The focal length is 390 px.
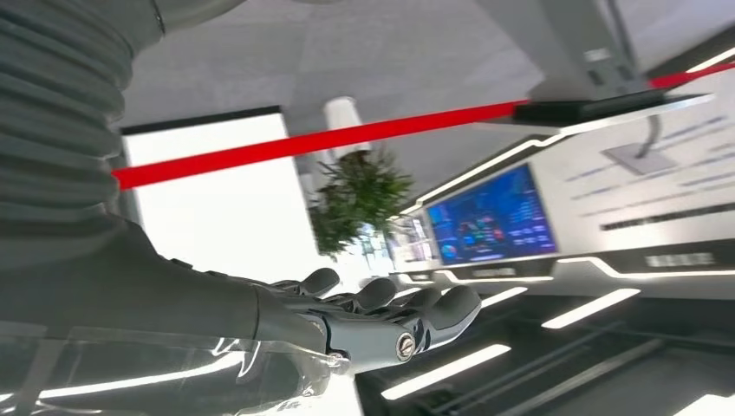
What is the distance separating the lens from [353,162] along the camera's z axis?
10.064ft

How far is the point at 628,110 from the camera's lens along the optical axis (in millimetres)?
1000
